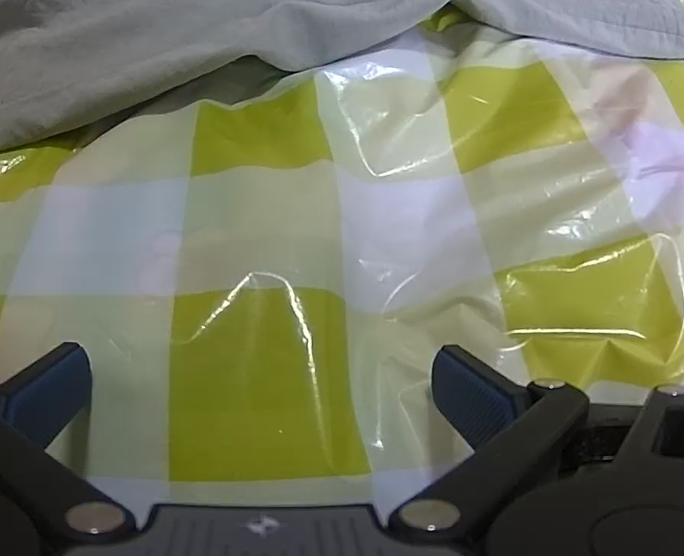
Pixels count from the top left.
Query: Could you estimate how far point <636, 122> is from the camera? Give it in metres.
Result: 0.205
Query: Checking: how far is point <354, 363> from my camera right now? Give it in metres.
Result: 0.162
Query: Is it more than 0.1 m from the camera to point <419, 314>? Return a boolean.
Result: true
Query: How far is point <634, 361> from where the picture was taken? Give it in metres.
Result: 0.153
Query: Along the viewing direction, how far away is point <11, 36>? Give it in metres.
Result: 0.258
